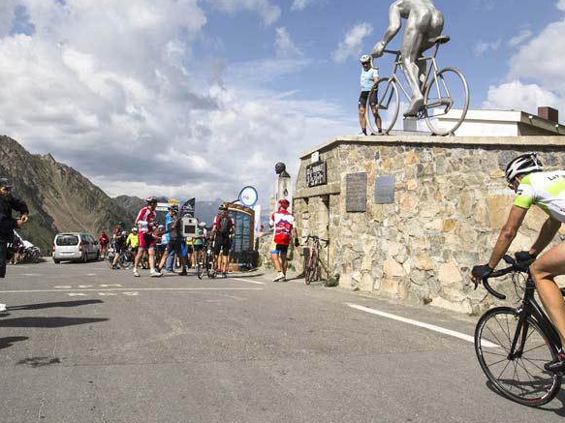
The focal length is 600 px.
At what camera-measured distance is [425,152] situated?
9.99m

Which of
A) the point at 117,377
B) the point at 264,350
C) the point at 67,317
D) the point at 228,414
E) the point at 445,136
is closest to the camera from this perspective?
the point at 228,414

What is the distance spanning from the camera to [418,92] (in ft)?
38.7

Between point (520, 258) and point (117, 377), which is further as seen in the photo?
point (117, 377)

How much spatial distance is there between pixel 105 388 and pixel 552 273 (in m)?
3.28

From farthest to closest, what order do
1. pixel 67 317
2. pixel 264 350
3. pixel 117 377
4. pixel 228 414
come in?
pixel 67 317, pixel 264 350, pixel 117 377, pixel 228 414

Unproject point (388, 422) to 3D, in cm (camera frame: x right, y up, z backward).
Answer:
(68, -135, -385)

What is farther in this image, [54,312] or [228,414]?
[54,312]

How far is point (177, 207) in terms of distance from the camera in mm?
17460

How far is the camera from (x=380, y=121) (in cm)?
1318

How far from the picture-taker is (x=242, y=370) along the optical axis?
5.04m

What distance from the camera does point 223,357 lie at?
17.9 feet

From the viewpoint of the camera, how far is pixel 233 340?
6.22m

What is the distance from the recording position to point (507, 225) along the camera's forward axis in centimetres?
399

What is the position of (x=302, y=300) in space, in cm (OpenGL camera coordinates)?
(35, -145, -984)

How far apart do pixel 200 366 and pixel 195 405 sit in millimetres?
1027

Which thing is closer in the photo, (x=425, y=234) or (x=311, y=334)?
(x=311, y=334)

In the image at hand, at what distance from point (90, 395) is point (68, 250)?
32318 millimetres

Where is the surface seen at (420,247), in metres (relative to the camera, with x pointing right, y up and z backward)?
(2.31, -0.60, -9.91)

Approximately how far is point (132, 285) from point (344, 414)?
30.6 ft

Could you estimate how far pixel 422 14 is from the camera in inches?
453

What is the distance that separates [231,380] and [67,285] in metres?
8.96

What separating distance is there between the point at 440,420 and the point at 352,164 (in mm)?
9084
